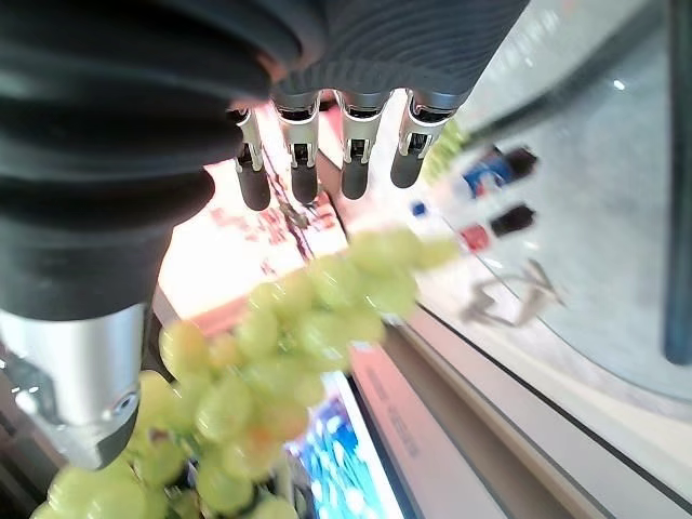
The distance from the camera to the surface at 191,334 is 16.7 centimetres.
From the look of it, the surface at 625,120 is 42.0 centimetres from the camera.
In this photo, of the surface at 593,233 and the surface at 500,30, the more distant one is the surface at 593,233.
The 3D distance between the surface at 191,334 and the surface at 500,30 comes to 16.2 centimetres.
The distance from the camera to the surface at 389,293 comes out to 11.5 centimetres.
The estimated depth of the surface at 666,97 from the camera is 36.8 centimetres.
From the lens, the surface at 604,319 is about 59.4 centimetres away.
